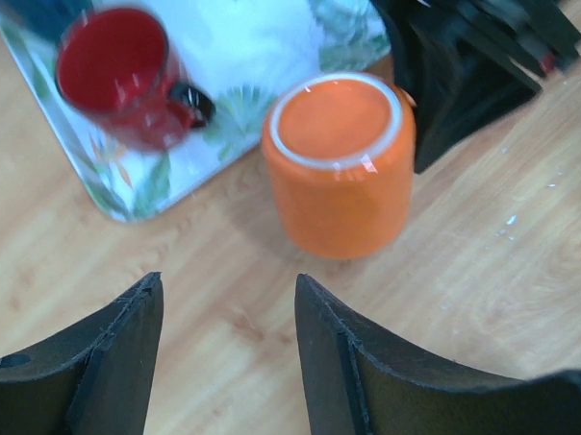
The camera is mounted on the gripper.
### Would the lens need a longer focus distance for the orange mug at pixel 339,136 than for the red mug at pixel 123,82?
no

### If this photo were rotated 90 degrees counterclockwise, would the handle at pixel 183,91 end up below or above the orange mug at pixel 339,136?
below

### Using only one horizontal arrow key, which one, left or right, walks a crosshair from the orange mug at pixel 339,136 onto the dark blue mug at pixel 52,19?
left

### If the robot collected items in top-down order as shown in the photo, which of the orange mug at pixel 339,136 or the dark blue mug at pixel 52,19 would be collected earlier?
the dark blue mug

### Suppose both were swapped for identical balls at the same spots. Which ball would appear larger, the red mug at pixel 123,82 or the orange mug at pixel 339,136?
the orange mug

### Suppose the handle is to be moved into the dark blue mug at pixel 52,19's column of the photo. Is the needed shift toward the left?
yes

